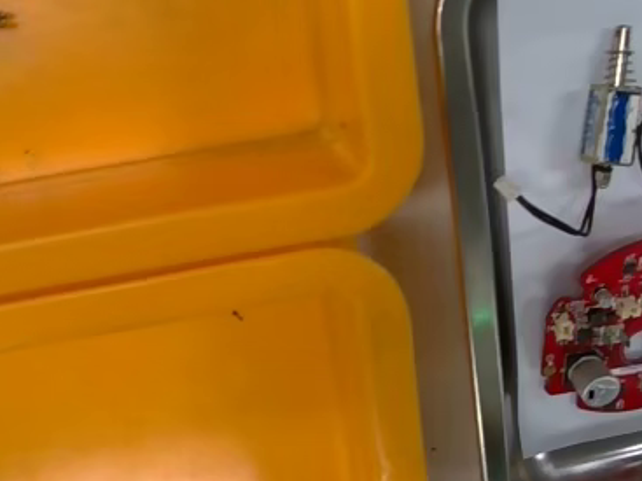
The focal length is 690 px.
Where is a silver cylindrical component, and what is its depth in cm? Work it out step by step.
Position in the image: (592, 382)
Edges: (576, 363), (611, 402)
Size in pixels = sqrt((611 - 576)**2 + (402 - 363)**2) = 52 px
Physical size ~ 2.0 cm
Depth = focal length * physical size / size in pixels = 690 * 2.0 / 52 = 26.5 cm
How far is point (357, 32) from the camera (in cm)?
18.5
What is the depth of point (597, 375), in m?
0.280
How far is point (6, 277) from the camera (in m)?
0.193
